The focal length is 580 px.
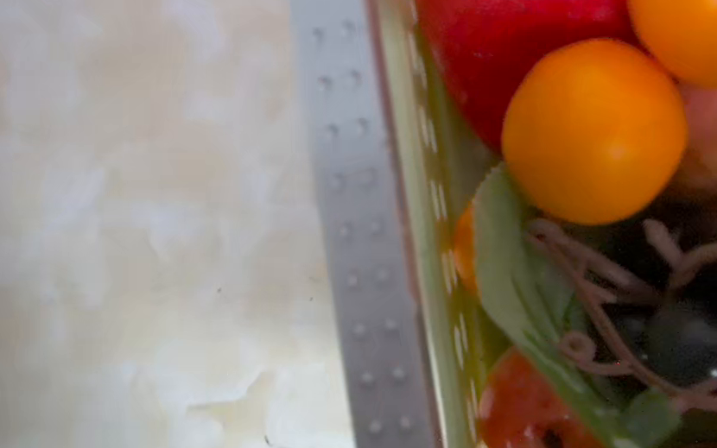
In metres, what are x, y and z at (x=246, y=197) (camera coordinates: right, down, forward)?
(-0.032, -0.007, 0.171)

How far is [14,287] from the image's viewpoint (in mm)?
186

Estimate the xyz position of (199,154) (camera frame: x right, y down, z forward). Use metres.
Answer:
(-0.047, -0.019, 0.174)

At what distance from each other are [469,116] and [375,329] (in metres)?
0.071

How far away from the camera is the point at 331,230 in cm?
8.2

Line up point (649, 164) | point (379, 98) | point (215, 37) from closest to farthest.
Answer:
point (379, 98) → point (649, 164) → point (215, 37)

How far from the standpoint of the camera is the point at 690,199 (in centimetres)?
10.9

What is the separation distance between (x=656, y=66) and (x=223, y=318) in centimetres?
12.7

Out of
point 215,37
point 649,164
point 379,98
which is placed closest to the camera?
point 379,98

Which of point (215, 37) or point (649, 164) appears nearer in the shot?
point (649, 164)

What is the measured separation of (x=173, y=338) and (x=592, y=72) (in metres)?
0.134

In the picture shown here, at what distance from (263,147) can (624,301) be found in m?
0.105

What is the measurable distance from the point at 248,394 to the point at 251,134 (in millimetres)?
71

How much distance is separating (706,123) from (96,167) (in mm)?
163

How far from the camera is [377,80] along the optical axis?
8.0 centimetres

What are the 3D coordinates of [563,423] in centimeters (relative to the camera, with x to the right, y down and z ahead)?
(4.3, 3.9, 11.9)

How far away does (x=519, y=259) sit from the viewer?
11.0cm

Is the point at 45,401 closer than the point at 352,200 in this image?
No

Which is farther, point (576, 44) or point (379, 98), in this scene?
point (576, 44)

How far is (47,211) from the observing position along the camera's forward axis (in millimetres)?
184

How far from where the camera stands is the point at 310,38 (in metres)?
0.082

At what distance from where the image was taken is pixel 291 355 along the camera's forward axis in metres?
0.168

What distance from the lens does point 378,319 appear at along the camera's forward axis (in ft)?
0.264
